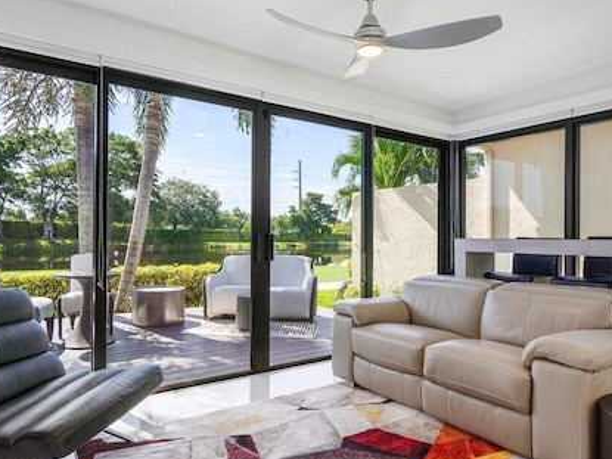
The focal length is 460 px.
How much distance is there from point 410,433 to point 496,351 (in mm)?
674

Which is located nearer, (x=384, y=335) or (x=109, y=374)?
(x=109, y=374)

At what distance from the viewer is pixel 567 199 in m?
4.35

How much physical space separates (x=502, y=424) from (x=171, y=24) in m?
3.32

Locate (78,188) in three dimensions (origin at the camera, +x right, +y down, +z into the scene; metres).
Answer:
(-1.56, -0.28, 3.18)

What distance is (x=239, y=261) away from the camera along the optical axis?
3864 mm

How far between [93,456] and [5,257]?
1416mm

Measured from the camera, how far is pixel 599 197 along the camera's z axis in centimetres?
415

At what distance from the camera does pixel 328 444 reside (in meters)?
2.51

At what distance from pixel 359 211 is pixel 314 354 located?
57.7 inches

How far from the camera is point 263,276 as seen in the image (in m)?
3.91

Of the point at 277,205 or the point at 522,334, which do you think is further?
the point at 277,205

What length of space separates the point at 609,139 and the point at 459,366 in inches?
112

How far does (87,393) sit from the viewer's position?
2.13 metres

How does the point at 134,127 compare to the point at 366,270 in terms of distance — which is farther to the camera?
the point at 366,270

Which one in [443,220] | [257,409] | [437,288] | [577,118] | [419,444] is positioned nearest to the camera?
[419,444]

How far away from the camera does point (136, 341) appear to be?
3444mm

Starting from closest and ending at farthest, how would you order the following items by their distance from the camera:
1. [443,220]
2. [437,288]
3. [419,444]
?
[419,444], [437,288], [443,220]

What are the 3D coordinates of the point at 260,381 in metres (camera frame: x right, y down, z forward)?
(-0.36, 1.20, 3.67)

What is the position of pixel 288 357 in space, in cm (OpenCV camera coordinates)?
(-16, 115, 416)

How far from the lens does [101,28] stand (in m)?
3.19

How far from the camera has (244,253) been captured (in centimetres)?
389

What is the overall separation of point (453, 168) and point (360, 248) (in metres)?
1.68
